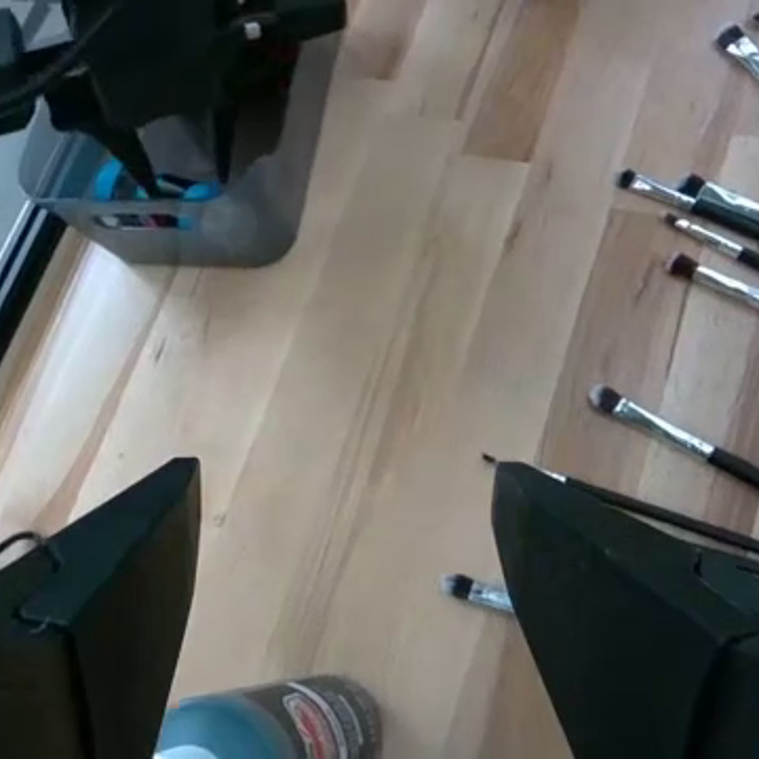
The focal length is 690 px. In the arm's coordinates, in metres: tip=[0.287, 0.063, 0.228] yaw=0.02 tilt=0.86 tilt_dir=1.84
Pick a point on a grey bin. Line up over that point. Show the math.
Grey bin: at (241, 224)
Going straight down, the gripper lands at: (451, 652)
Error right in the image ≈ -0.079 m
Error up in the image ≈ 0.202 m
Image right, in the arm's axes = (cos(yaw), sin(yaw)) = (cos(0.02), sin(0.02)) = (1.000, 0.020)
Image up, in the arm's axes = (-sin(yaw), cos(yaw)) = (-0.020, 1.000)
Move = error right * image right + error up * image up = -0.079 * (1.000, 0.020) + 0.202 * (-0.020, 1.000) = (-0.083, 0.200) m
Goal = tip + move = (0.287, 0.063) + (-0.083, 0.200) = (0.204, 0.263) m
Distance to move = sqrt((-0.083)^2 + 0.200^2) = 0.217 m
Already lined up (within 0.02 m)? 0.217 >= 0.02, so no
